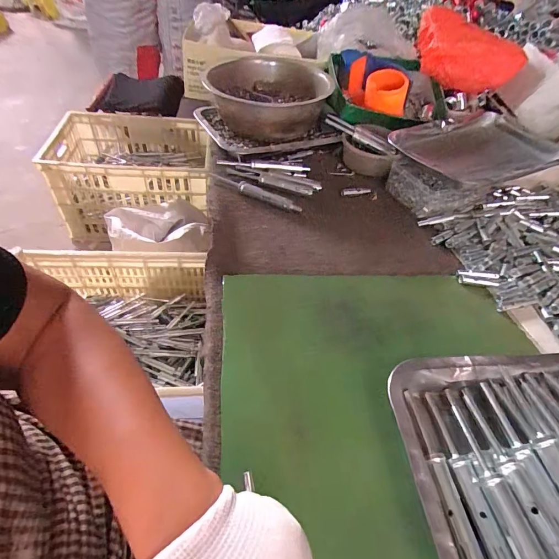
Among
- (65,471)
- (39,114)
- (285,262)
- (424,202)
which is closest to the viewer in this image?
(65,471)

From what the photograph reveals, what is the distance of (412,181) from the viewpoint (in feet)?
1.826

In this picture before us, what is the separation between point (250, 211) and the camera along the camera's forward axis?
20.21 inches

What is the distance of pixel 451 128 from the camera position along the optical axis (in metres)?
0.608

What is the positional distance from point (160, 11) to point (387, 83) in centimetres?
153.1

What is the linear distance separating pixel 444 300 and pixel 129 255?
2.231 ft

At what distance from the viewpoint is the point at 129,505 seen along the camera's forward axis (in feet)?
0.676

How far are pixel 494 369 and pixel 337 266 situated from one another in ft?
0.683

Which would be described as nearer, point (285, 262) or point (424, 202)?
point (285, 262)

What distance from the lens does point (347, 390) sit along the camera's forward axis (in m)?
0.347

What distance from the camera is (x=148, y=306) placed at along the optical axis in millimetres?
898

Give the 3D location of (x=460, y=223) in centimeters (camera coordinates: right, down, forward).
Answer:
(27.3, -8.4, 52.4)

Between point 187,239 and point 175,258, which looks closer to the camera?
point 175,258

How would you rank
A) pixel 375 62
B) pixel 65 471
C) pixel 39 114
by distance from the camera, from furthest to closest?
pixel 39 114
pixel 375 62
pixel 65 471

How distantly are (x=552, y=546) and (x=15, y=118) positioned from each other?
2.018m

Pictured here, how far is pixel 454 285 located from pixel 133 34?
5.039 ft

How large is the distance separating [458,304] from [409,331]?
0.084 meters

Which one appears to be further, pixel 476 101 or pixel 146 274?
pixel 146 274

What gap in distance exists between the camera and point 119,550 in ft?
1.118

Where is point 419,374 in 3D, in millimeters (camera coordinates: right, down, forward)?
(131, 88, 326)

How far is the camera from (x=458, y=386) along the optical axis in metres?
0.336

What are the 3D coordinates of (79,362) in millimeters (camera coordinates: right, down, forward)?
(-152, 63, 264)

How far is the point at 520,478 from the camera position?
0.268 metres
